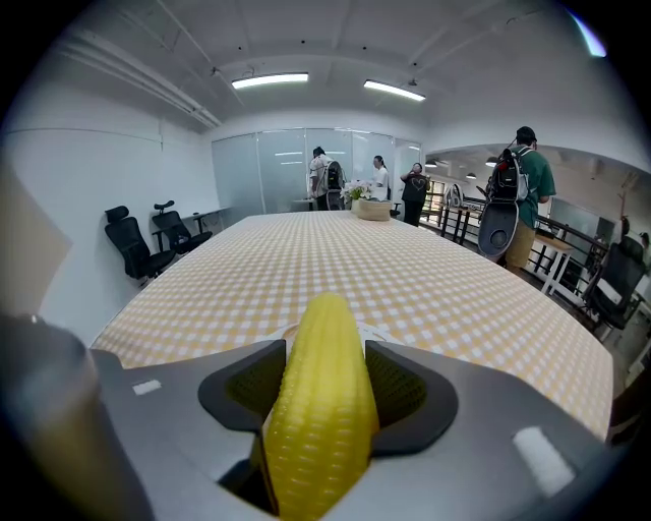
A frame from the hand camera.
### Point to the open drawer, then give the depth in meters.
no open drawer in view

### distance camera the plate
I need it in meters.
0.15

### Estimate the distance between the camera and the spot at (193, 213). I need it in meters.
2.18

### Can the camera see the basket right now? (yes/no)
yes

